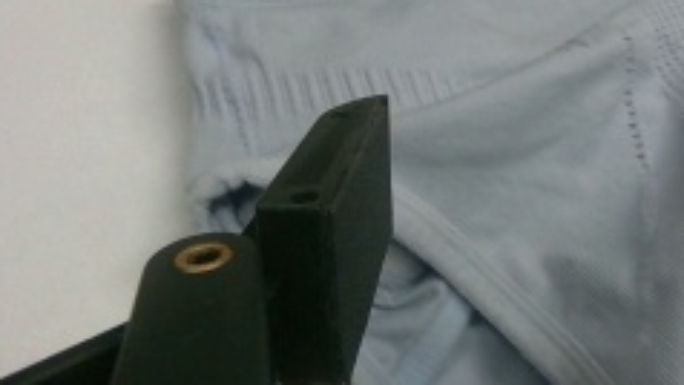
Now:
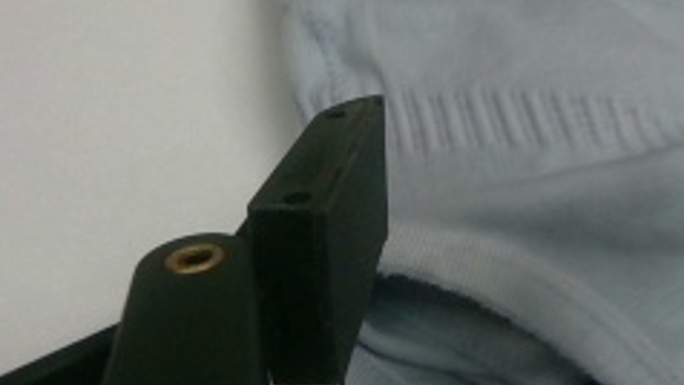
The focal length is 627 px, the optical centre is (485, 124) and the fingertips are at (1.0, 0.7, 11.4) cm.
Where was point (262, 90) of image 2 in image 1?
[168, 96]
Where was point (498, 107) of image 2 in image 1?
[347, 80]
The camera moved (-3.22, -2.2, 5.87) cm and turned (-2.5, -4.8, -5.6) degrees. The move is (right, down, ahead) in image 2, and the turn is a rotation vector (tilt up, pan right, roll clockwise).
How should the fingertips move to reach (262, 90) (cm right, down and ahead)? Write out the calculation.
Same point in image 1: (168, 96)
Lens distortion: small
With the camera's turn undone = (168, 96) rotated by (2.5, 4.8, 5.6) degrees = (236, 43)
Parallax in y = 43 - 90 = -47 px
Pixels from centre = 43 - 124 = -81 px
Depth = (focal length × move down - pixels from centre × move ahead) / parallax = (627 × (-2.2) - (-81) × 5.87) / (-47) = (-1379.4 - (-475.47)) / (-47) = -903.93 / (-47) = 19.2 cm
Right of the camera = (x - centre x) × depth / focal length = (262 - 485) × 19.2 / 627 = -6.8 cm
Down from the camera = (y - centre y) × depth / focal length = (90 - 124) × 19.2 / 627 = -1.0 cm
From the fingertips = (right, down, depth) - fingertips = (-6.8, -1.0, 19.2) - (1.0, 0.7, 11.4) = (-7.8, -1.7, 7.8) cm
If I closed now, would that point be between the fingertips? no
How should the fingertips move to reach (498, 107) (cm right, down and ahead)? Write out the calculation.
Same point in image 1: (347, 80)
Lens distortion: small
With the camera's turn undone = (347, 80) rotated by (2.5, 4.8, 5.6) degrees = (407, 43)
Parallax in x = 407 - 498 = -91 px
Pixels from centre = 407 - 485 = -78 px
Depth = (focal length × move right - pixels from centre × move ahead) / parallax = (627 × (-3.22) - (-78) × 5.87) / (-91) = (-2018.94 - (-457.86)) / (-91) = -1561.08 / (-91) = 17.2 cm
Right of the camera = (x - centre x) × depth / focal length = (498 - 485) × 17.2 / 627 = 0.4 cm
Down from the camera = (y - centre y) × depth / focal length = (107 - 124) × 17.2 / 627 = -0.5 cm
From the fingertips = (right, down, depth) - fingertips = (0.4, -0.5, 17.2) - (1.0, 0.7, 11.4) = (-0.6, -1.2, 5.8) cm
If I closed now, would that point be between the fingertips? no
